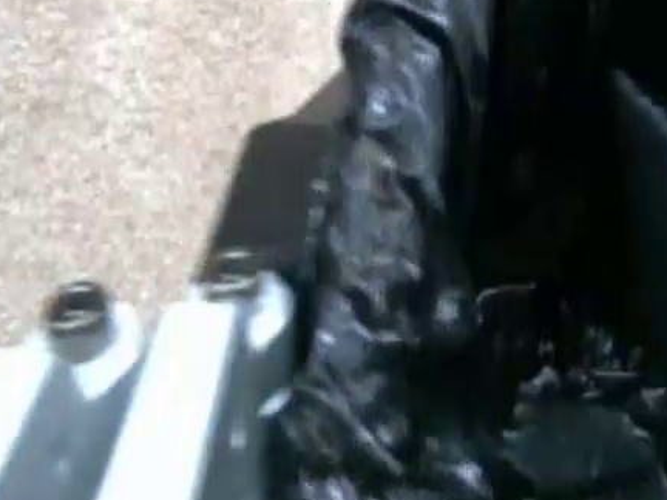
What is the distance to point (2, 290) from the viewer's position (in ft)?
1.115

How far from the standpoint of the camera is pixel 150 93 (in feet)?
1.198

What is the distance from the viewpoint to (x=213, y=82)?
0.371 m

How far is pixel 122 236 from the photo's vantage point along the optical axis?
1.150 ft

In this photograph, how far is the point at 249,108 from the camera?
1.218 ft

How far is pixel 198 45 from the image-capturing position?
0.374m

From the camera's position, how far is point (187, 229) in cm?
35.4

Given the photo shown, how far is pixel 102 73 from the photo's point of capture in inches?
14.35

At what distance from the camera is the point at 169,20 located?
0.375m
